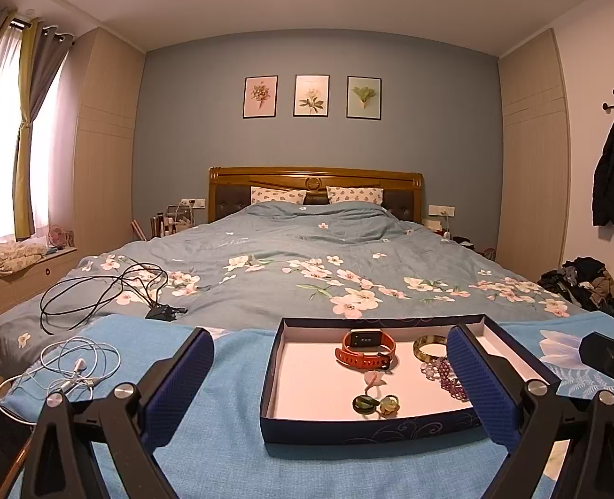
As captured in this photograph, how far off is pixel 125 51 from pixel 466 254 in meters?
3.216

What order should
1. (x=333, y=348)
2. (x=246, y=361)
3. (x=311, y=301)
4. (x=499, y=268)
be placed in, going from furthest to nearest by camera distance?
(x=499, y=268) → (x=311, y=301) → (x=333, y=348) → (x=246, y=361)

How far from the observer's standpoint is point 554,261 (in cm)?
151.2

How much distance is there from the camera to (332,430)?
7.56 inches

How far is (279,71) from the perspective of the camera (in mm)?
2186

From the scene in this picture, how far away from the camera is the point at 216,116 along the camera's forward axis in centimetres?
230.8

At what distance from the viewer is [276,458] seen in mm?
182

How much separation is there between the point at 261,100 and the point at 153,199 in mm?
1377

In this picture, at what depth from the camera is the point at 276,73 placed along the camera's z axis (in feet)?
7.190

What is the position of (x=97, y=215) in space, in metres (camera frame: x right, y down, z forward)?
(-1.850, -0.285, 2.047)

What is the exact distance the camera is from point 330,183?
2.253 m

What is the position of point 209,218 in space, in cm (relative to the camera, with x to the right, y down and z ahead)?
(-84.6, -26.8, 240.8)

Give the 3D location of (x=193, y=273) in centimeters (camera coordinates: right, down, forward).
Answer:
(-39.0, 8.3, 93.7)

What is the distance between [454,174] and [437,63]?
1.074 metres

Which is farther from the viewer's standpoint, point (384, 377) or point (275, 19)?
point (275, 19)

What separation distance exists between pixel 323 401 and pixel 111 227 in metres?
2.737

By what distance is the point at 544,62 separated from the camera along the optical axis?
129.2 centimetres

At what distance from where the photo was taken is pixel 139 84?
2249 millimetres

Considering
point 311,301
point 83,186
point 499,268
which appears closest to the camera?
point 311,301

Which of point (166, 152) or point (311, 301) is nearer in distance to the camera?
point (311, 301)

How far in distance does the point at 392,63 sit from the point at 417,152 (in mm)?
856

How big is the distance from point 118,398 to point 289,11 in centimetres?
266.0

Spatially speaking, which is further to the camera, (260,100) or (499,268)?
(260,100)
